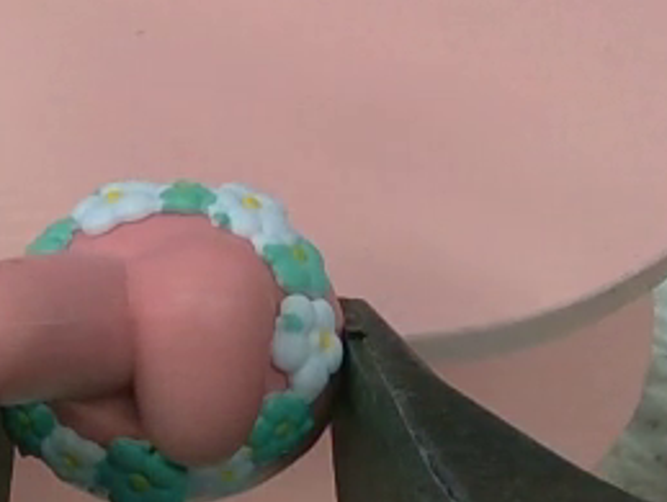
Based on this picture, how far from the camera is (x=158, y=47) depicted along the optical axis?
213 millimetres

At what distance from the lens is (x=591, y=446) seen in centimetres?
33.8

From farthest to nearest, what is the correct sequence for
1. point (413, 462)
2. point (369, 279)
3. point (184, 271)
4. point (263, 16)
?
point (263, 16) → point (369, 279) → point (184, 271) → point (413, 462)

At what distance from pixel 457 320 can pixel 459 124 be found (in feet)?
0.136

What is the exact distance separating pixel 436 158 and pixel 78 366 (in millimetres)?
107

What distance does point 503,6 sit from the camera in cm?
21.2

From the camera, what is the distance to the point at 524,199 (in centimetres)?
19.1

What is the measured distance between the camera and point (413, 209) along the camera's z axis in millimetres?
192

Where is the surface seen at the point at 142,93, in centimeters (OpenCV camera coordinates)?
(-4.0, -3.3, 20.8)

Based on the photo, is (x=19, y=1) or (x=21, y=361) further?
(x=19, y=1)

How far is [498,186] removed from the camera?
7.59 inches

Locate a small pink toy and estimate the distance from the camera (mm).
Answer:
(135, 338), 108 mm

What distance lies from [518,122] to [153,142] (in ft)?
0.237

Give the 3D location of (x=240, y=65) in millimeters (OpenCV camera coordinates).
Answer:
(-20, -39, 209)

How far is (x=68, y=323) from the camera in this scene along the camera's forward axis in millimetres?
102

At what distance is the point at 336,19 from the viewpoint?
21.4cm

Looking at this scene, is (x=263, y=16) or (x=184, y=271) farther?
(x=263, y=16)

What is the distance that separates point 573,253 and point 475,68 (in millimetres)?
44
